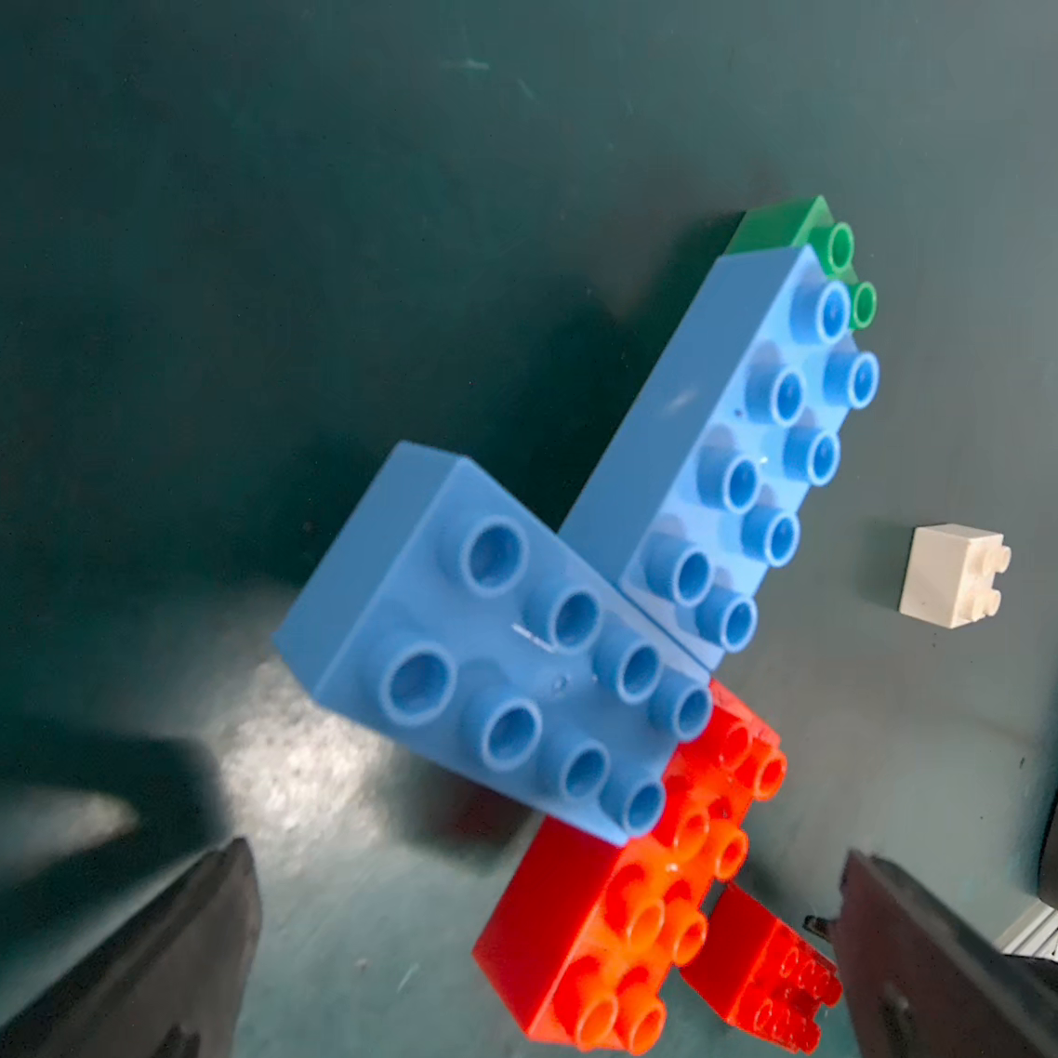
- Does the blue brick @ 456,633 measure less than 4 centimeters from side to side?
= yes
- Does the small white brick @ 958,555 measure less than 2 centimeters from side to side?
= no
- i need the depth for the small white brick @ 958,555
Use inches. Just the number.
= 9
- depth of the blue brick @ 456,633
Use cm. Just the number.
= 7
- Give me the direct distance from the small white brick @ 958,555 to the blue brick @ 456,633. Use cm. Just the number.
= 21
